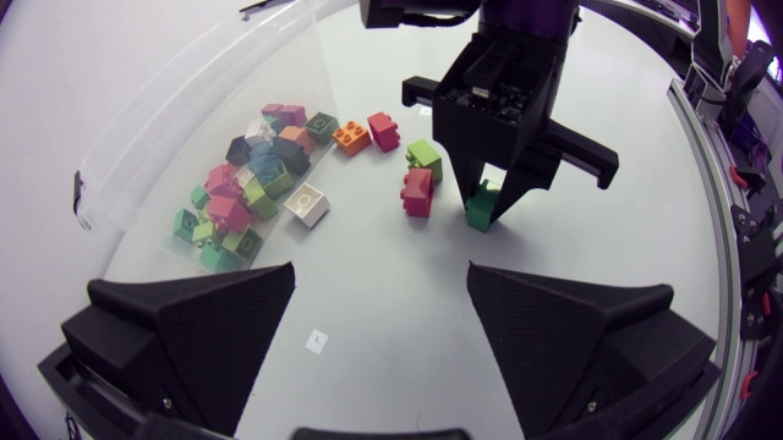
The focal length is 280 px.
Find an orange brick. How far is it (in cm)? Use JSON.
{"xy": [351, 136], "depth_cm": 30.3}
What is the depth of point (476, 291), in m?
0.09
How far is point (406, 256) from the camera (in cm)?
23.1
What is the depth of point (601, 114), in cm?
27.0
